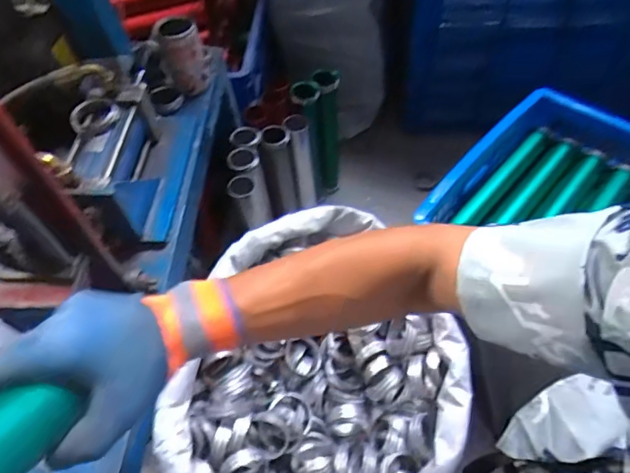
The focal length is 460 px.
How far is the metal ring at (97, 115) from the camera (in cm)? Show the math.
Endpoints: (69, 117), (120, 117)
True size ≈ 6.9 cm
Size in pixels = 120 - 69 = 51 px
Distance from the camera = focal length * true size / size in pixels = 460 * 6.9 / 51 = 62.2 cm
